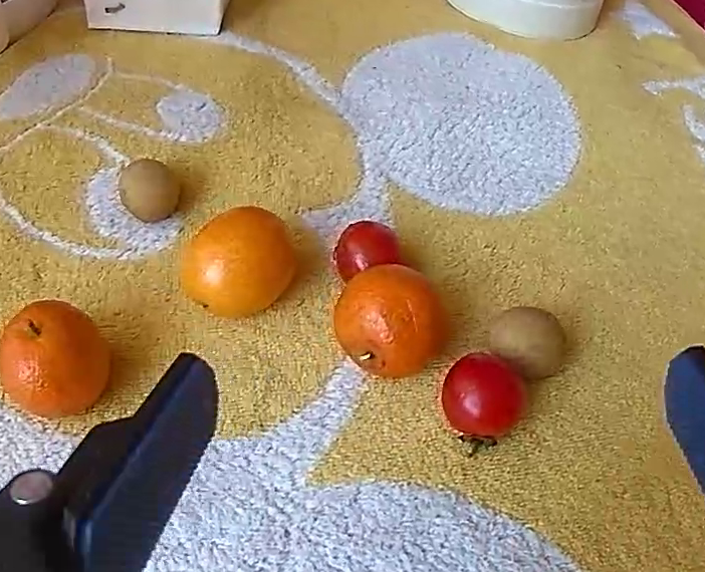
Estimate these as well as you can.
<question>Which one is deeper in the image, the surface at 234,420 or the surface at 673,32?</question>
<answer>the surface at 673,32</answer>
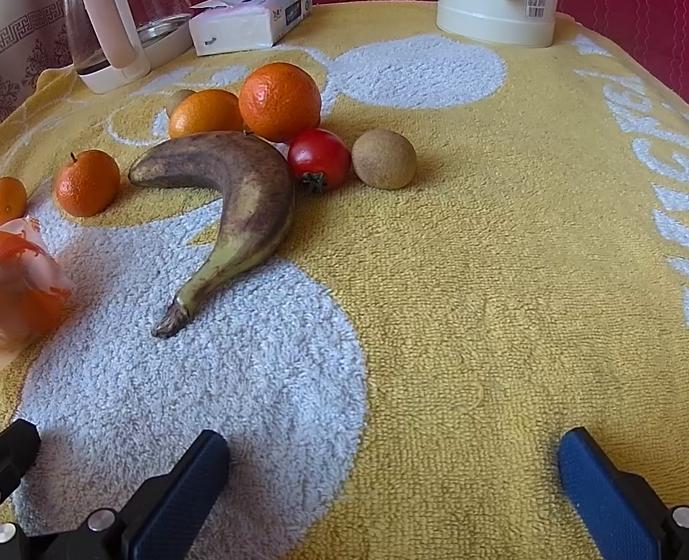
<question>Which one is deeper in the image, the surface at 359,504 or the surface at 359,5?</question>
<answer>the surface at 359,5</answer>
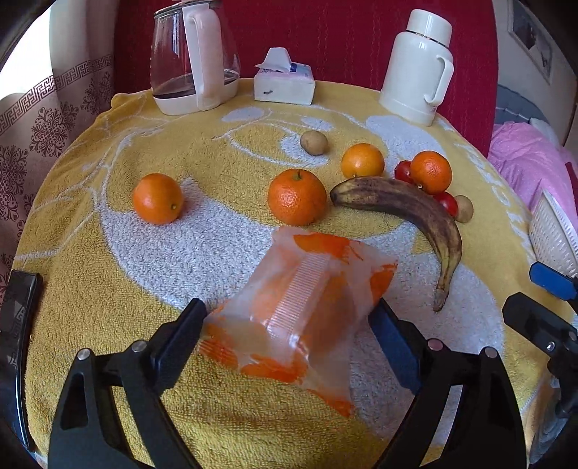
<question>Which one is deeper in the image, the surface at 285,386 or the surface at 400,235?</question>
<answer>the surface at 400,235</answer>
